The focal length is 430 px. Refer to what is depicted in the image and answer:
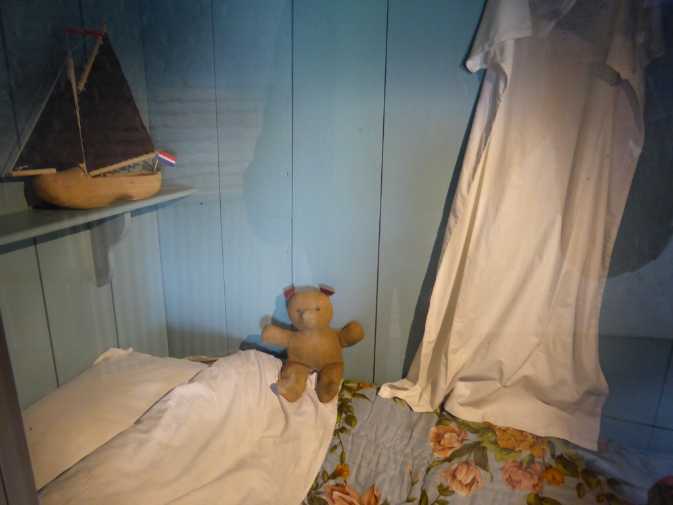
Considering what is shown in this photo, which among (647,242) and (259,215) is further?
(259,215)

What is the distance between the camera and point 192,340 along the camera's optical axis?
1242 mm

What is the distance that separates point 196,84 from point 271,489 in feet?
3.01

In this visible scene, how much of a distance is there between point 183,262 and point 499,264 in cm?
82

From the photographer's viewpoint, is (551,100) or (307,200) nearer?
(551,100)

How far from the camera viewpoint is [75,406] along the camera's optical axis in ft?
2.88

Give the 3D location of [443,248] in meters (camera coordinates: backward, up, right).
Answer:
(-1.05, 0.01, 0.26)

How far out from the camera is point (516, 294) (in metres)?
1.03

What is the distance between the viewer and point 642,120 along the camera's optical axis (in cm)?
86

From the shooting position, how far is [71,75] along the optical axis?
783mm

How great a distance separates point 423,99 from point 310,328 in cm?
63

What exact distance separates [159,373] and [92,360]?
0.16 m

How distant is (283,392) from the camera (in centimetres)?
106

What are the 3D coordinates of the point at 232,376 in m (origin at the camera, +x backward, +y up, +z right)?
(-1.03, -0.29, -0.25)

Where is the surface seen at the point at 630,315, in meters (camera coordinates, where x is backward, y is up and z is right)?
(-0.96, -0.14, 0.65)

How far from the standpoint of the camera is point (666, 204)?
898 mm

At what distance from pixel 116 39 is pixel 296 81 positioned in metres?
0.39

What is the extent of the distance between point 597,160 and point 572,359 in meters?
0.46

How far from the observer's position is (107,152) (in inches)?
34.4

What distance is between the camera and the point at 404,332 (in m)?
1.19
